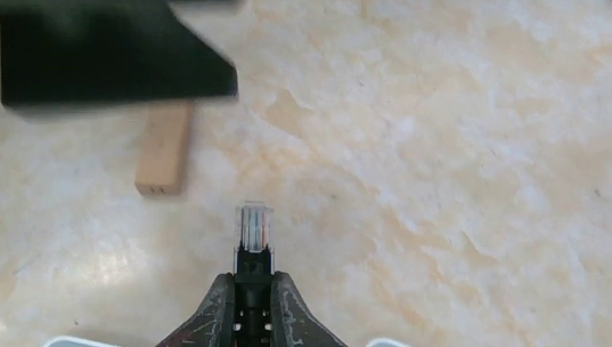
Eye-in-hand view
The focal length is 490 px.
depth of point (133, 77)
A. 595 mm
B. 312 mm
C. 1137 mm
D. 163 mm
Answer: D
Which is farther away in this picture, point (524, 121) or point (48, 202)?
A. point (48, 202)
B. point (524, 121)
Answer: B
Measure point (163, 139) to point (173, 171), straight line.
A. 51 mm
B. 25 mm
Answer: B
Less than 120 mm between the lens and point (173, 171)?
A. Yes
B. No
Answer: B
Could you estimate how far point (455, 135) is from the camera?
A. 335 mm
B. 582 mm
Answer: A
